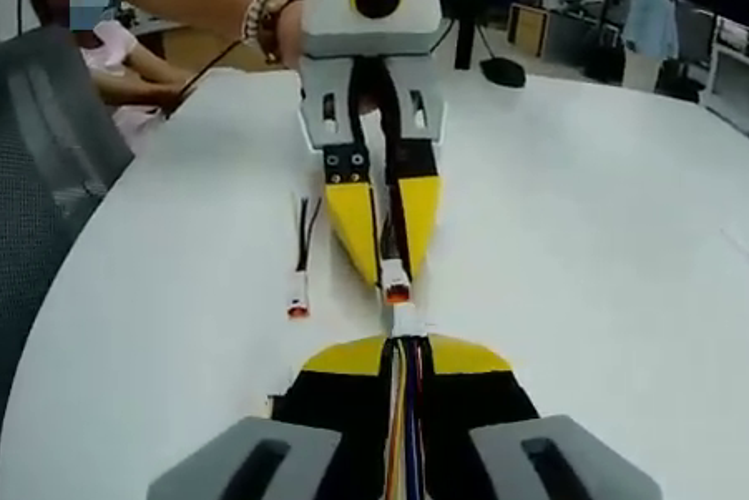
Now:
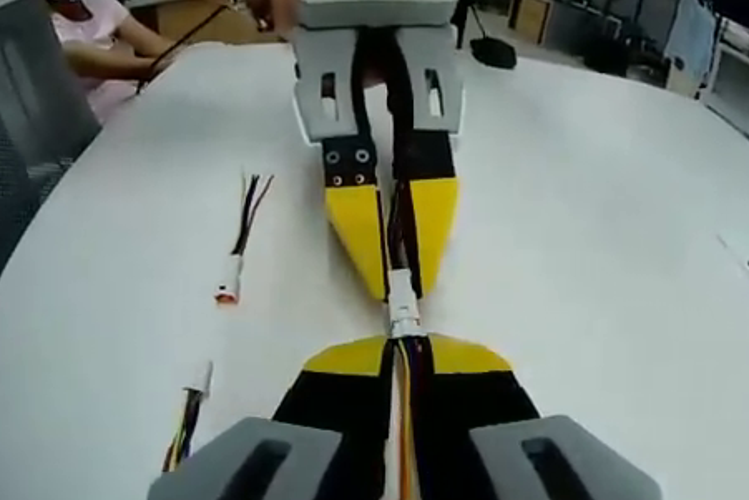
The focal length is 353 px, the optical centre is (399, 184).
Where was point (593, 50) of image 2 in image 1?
[593, 60]
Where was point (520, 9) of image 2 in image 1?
[518, 22]
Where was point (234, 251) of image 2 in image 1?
[298, 268]
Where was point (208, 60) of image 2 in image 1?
[228, 86]
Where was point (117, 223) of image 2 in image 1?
[169, 247]
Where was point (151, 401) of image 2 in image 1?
[233, 413]
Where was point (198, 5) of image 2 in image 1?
[203, 32]
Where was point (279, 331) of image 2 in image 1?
[352, 337]
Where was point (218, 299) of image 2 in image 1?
[289, 313]
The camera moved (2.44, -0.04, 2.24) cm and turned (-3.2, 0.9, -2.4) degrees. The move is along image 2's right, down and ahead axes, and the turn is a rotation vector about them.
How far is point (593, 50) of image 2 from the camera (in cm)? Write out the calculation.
Same point in image 1: (593, 60)
Lens distortion: too large to triangulate
Estimated depth ≈ 388.0 cm
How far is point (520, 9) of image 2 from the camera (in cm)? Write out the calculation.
Same point in image 1: (518, 22)
Lens distortion: too large to triangulate
Estimated depth ≈ 419.6 cm
